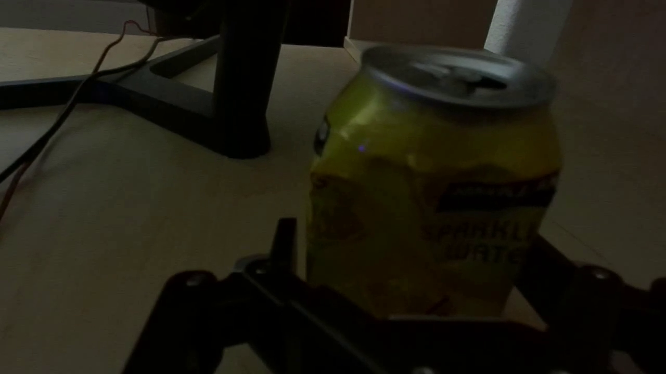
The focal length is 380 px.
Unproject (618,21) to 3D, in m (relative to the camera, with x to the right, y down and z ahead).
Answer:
(0.313, -0.184, 0.418)

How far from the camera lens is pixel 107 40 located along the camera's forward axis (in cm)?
53.9

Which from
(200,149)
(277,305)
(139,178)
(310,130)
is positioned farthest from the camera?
(310,130)

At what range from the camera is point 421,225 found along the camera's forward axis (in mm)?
112

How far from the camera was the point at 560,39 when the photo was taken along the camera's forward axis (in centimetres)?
49.0

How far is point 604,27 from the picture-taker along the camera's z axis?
1.419 ft

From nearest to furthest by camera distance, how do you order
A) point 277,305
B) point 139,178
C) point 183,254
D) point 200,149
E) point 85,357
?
point 277,305 < point 85,357 < point 183,254 < point 139,178 < point 200,149

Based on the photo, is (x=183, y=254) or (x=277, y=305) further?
(x=183, y=254)

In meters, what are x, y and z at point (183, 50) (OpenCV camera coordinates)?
(-0.183, -0.170, 0.468)

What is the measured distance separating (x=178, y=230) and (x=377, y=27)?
53.5 cm

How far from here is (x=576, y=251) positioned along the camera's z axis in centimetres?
22.6

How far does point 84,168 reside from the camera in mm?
253

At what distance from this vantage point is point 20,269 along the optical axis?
0.179 m

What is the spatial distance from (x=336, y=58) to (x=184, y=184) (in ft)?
1.269

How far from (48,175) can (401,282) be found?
0.783ft

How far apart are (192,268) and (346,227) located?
110 millimetres

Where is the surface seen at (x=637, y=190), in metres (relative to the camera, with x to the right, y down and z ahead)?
(0.235, 0.001, 0.295)

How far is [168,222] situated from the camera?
218 mm

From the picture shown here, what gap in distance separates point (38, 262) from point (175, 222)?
0.209ft

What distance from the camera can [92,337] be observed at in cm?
15.4

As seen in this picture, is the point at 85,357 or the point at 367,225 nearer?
the point at 367,225

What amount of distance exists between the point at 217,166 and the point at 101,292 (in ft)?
0.398
